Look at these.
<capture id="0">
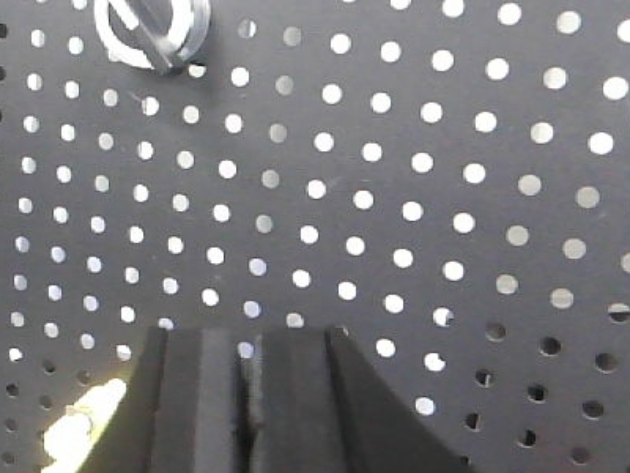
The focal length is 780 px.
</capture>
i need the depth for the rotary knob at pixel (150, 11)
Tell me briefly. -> Close to 254 mm.
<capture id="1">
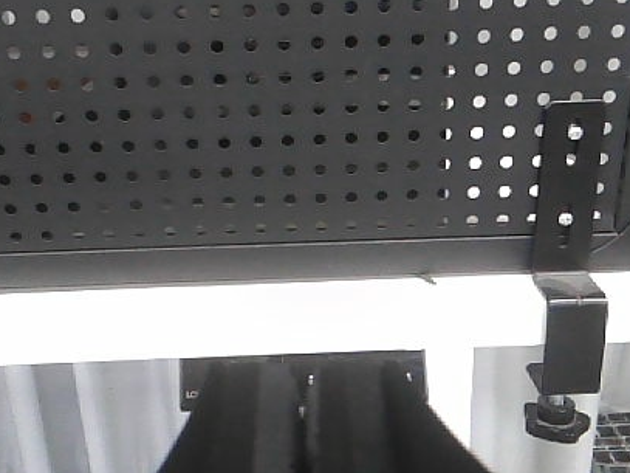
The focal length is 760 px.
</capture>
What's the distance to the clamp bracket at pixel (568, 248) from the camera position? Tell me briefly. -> Around 409 mm.
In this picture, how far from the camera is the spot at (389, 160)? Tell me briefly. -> Its depth is about 392 mm.
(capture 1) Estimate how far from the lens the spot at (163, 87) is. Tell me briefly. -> Approximately 372 mm.
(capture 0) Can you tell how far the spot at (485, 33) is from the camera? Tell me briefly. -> It's about 239 mm away.
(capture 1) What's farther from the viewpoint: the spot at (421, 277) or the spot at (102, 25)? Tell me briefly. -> The spot at (421, 277) is further away.
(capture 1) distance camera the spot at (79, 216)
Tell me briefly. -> It's roughly 399 mm from the lens.
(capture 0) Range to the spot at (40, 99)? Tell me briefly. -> It's 283 mm away.
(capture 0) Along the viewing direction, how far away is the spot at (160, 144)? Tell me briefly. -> Approximately 275 mm.
